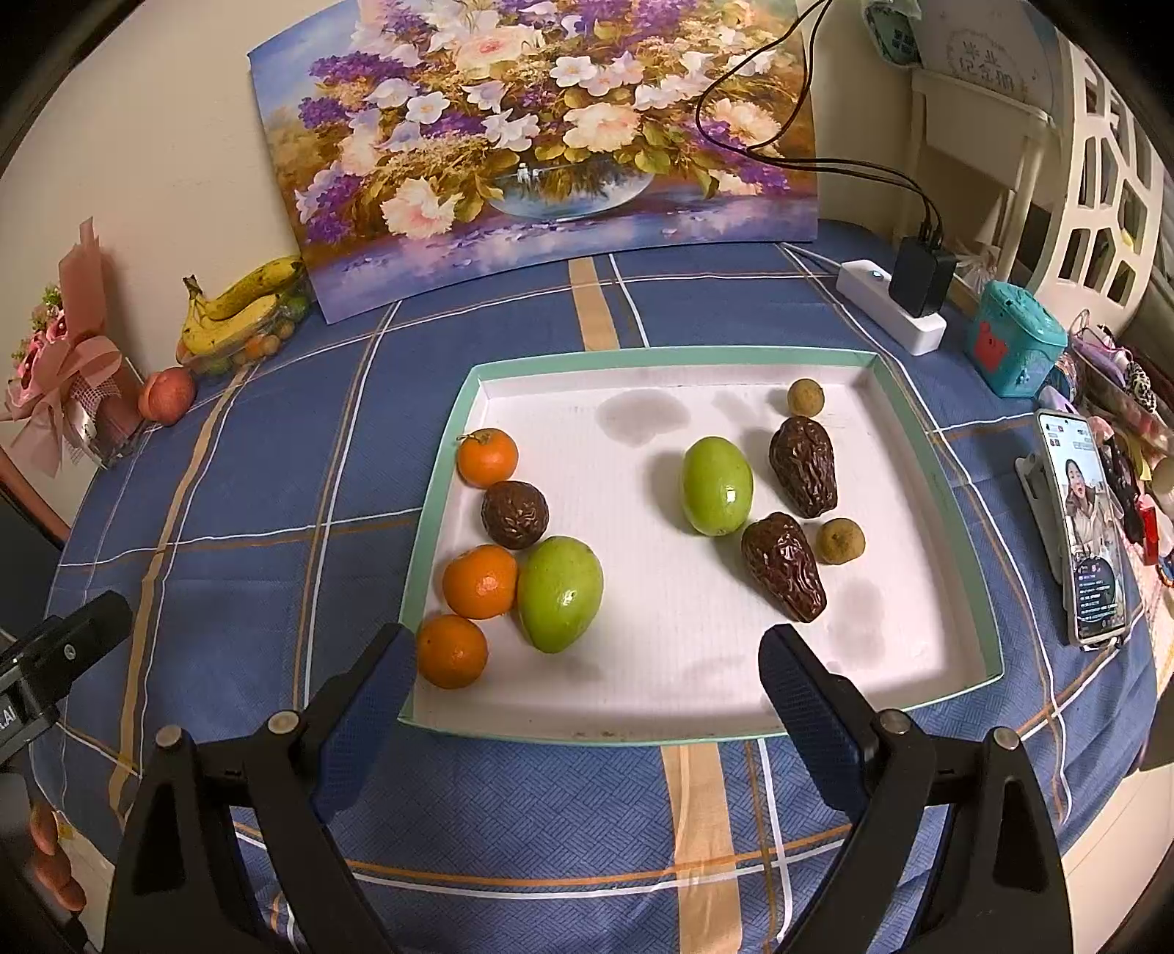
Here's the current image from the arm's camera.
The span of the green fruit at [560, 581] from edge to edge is 3.8 centimetres.
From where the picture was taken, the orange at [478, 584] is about 20.0 centimetres away.
